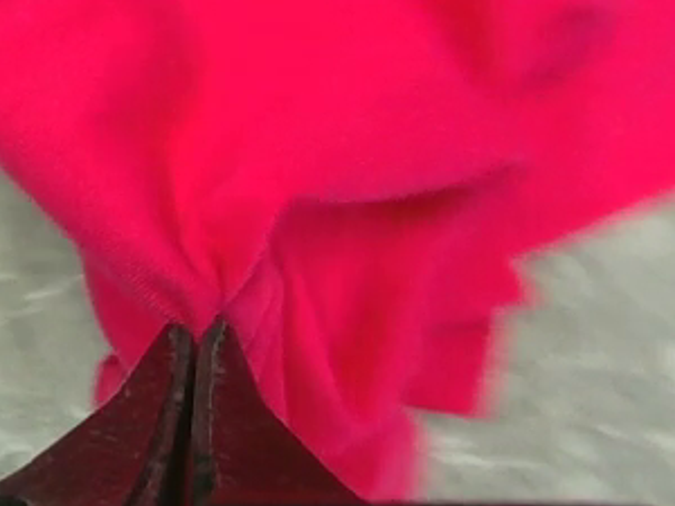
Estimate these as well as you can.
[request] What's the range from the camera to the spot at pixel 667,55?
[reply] 23.2 cm
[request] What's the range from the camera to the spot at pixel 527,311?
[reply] 25.1 cm
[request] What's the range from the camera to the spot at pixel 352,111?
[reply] 20.5 cm
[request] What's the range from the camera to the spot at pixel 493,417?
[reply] 25.8 cm
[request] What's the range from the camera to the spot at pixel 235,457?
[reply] 8.9 cm
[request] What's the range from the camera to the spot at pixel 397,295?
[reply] 21.8 cm
